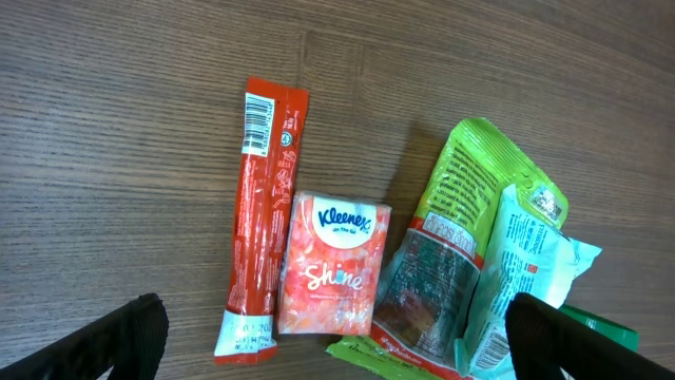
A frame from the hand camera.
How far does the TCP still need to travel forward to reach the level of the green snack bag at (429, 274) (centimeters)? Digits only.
9.3

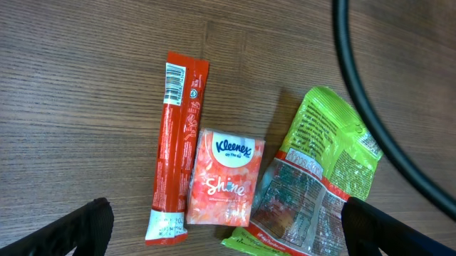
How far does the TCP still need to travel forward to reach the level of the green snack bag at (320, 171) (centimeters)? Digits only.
11.1

